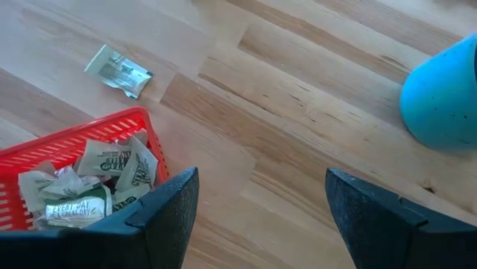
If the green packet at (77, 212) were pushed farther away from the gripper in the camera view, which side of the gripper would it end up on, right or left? left
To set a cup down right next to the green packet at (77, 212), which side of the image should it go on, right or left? left
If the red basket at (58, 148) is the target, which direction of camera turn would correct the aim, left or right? left
